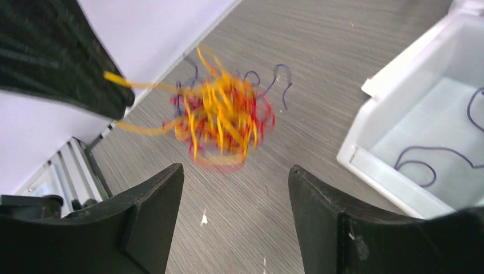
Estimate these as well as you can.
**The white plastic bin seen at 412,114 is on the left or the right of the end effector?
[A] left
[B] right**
B

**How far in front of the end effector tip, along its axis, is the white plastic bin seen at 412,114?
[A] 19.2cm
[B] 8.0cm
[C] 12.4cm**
C

